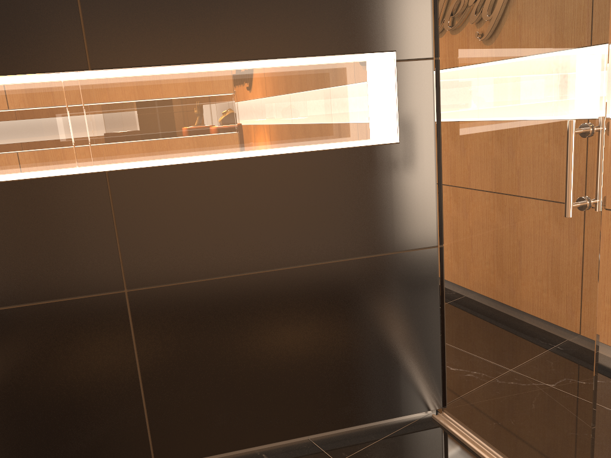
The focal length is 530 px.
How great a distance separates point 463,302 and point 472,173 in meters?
0.61

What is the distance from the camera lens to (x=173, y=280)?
232 cm

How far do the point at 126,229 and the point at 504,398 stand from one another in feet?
5.85

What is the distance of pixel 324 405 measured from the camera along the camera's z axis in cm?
261

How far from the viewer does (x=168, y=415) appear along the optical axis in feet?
8.02

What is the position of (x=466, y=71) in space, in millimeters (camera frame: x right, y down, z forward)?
(667, -654, 2194)

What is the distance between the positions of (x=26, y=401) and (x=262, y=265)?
46.1 inches

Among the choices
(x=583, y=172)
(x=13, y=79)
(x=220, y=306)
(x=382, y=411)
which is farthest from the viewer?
(x=382, y=411)

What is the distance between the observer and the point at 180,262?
91.2 inches

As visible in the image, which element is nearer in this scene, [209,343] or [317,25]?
[317,25]

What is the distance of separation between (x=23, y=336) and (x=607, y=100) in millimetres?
2366

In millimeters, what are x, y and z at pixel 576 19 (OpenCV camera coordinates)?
(867, -670, 1695)

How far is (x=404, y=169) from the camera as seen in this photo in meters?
2.46

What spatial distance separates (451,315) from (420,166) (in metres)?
0.74

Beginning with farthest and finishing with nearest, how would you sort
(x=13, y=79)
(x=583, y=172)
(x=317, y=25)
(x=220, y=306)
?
(x=220, y=306) → (x=317, y=25) → (x=13, y=79) → (x=583, y=172)

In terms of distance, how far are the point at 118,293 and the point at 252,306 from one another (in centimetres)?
59

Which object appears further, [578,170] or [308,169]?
[308,169]

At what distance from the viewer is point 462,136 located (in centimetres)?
228

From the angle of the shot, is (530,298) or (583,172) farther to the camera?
(530,298)

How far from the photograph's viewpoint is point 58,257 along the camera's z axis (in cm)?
220

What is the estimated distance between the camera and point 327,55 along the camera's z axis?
7.48 feet

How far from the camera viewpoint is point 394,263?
2543mm

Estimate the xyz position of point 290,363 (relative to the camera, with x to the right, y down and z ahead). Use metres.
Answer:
(-0.07, 0.64, 2.53)
